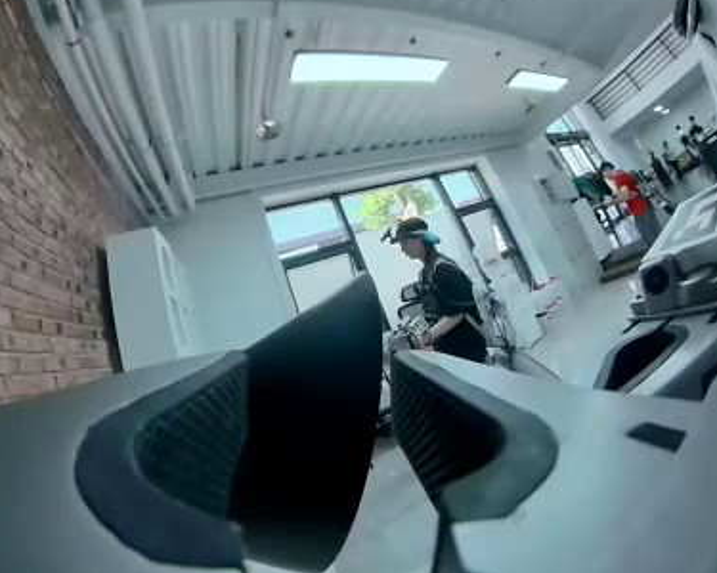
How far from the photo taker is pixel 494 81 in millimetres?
2673

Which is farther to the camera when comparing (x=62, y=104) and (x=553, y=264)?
(x=553, y=264)

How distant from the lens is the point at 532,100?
10.651 feet

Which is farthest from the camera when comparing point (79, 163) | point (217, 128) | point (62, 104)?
point (217, 128)

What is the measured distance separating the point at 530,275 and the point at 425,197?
2044 millimetres

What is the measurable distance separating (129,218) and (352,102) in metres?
2.124

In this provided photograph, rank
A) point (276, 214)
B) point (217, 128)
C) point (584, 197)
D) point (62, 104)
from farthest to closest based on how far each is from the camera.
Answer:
1. point (584, 197)
2. point (276, 214)
3. point (217, 128)
4. point (62, 104)

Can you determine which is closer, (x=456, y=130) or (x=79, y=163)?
(x=79, y=163)

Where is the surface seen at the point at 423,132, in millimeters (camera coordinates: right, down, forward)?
(889, -1939, 3363)

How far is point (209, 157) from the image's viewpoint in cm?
222.8

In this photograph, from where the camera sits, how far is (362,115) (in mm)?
2529

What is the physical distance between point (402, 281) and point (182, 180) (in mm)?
2559

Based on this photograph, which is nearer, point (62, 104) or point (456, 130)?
point (62, 104)

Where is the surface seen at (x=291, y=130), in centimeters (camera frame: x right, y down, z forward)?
(-60.7, -142.9, 235.7)

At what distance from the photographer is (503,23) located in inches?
69.75

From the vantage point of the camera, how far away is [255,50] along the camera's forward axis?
1342 millimetres

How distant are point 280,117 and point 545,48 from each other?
8.903 ft

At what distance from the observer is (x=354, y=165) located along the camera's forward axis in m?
3.132

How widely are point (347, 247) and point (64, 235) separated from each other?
8.880 ft

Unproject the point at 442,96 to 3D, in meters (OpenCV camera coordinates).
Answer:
(0.978, -2.002, 2.665)

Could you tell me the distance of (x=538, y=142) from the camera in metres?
4.886

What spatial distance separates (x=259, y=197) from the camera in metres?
2.735

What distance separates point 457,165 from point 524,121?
63.55 inches
